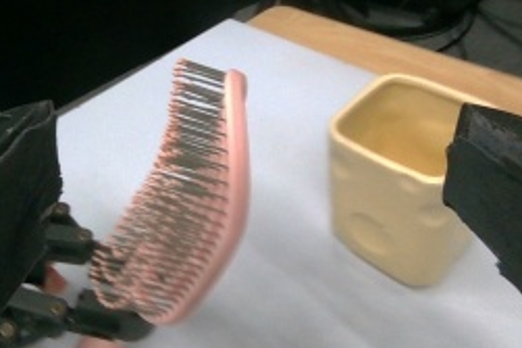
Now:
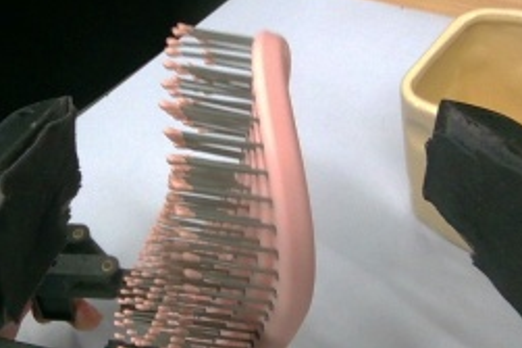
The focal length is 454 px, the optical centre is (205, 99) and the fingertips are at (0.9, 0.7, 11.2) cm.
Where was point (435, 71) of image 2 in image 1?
[357, 117]
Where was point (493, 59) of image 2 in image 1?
[402, 113]
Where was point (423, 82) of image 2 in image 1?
[346, 124]
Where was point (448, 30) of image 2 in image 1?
[369, 86]
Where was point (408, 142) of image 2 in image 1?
[332, 171]
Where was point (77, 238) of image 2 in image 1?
[59, 213]
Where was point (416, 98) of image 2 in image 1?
[341, 136]
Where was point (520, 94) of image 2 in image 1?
[420, 143]
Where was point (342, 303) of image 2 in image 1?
[264, 296]
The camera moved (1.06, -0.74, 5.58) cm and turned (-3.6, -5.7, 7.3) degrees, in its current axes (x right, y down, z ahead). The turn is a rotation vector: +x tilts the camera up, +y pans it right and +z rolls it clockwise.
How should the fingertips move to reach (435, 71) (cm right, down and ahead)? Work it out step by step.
Match in image 1: (357, 117)
Lens distortion: small
Without the rotation = (357, 117) rotated by (3.6, 5.7, -7.3) degrees = (408, 65)
Shift in x = 408 - 435 = -27 px
Pixels from centre = 408 - 205 = 203 px
Depth = (focal length × move right - pixels from centre × move ahead) / shift = (454 × 1.06 - 203 × 5.58) / (-27) = (481.24 - 1132.74) / (-27) = -651.5 / (-27) = 24.1 cm
Right of the camera = (x - centre x) × depth / focal length = (435 - 205) × 24.1 / 454 = 12.2 cm
Down from the camera = (y - centre y) × depth / focal length = (71 - 99) × 24.1 / 454 = -1.5 cm
From the fingertips = (right, down, depth) - fingertips = (12.2, -1.5, 24.1) - (0.9, 0.7, 11.2) = (11.3, -2.2, 12.9) cm
Would closing now pinch that exact spot? no
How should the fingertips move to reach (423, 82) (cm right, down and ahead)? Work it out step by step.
Match in image 1: (346, 124)
Lens distortion: small
Without the rotation = (346, 124) rotated by (3.6, 5.7, -7.3) degrees = (397, 74)
Shift in x = 397 - 423 = -26 px
Pixels from centre = 397 - 205 = 192 px
Depth = (focal length × move right - pixels from centre × move ahead) / shift = (454 × 1.06 - 192 × 5.58) / (-26) = (481.24 - 1071.36) / (-26) = -590.12 / (-26) = 22.7 cm
Right of the camera = (x - centre x) × depth / focal length = (423 - 205) × 22.7 / 454 = 10.9 cm
Down from the camera = (y - centre y) × depth / focal length = (82 - 99) × 22.7 / 454 = -0.8 cm
From the fingertips = (right, down, depth) - fingertips = (10.9, -0.8, 22.7) - (0.9, 0.7, 11.2) = (10.0, -1.5, 11.5) cm
Would closing now pinch that exact spot? no
